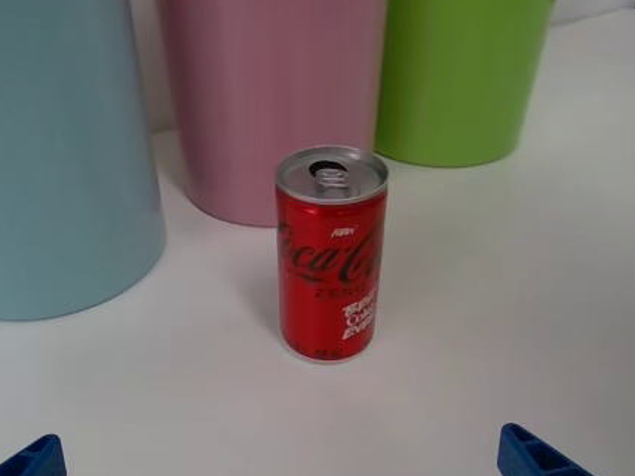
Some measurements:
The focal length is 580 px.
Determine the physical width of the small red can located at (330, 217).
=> Probably around 4.8 centimetres.
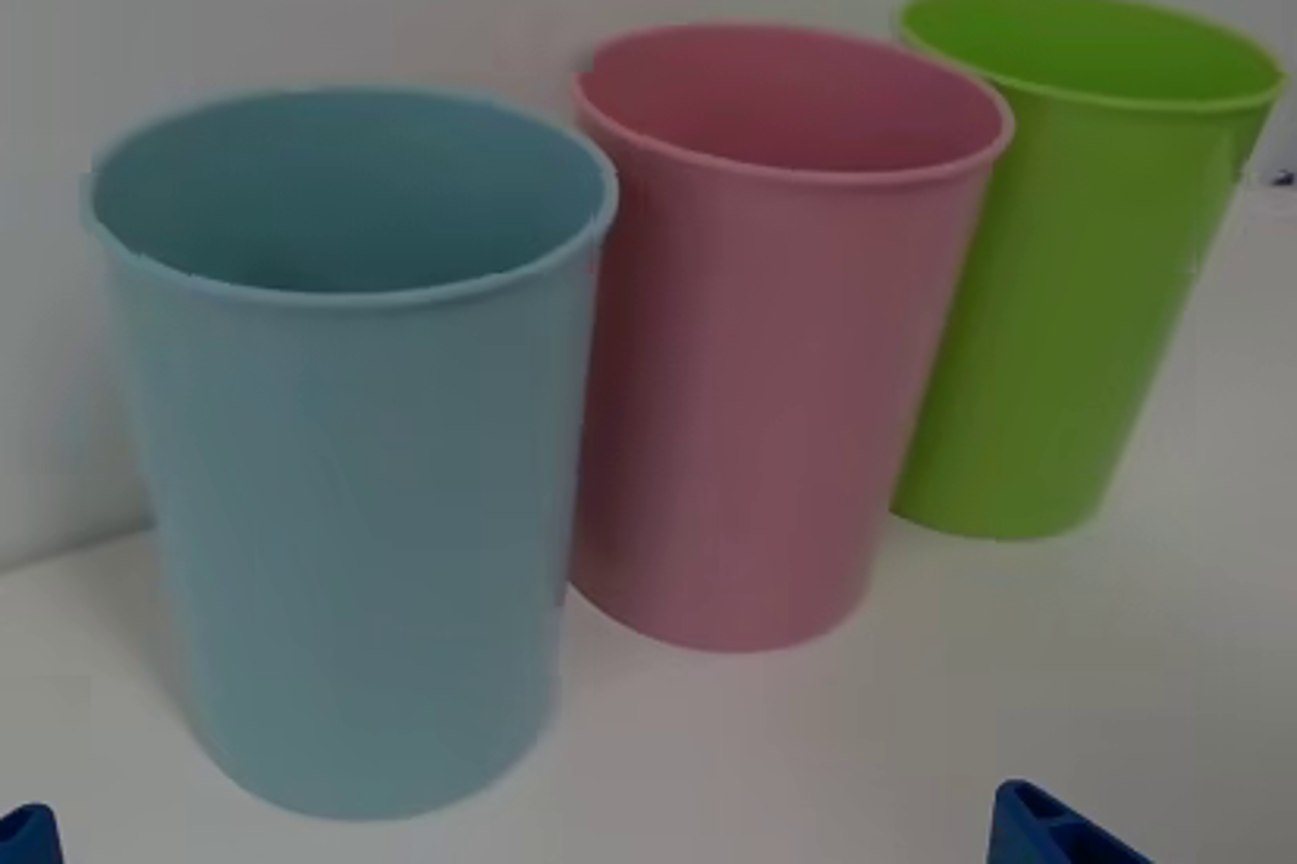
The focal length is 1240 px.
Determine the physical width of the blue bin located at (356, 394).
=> Probably around 14.0 centimetres.
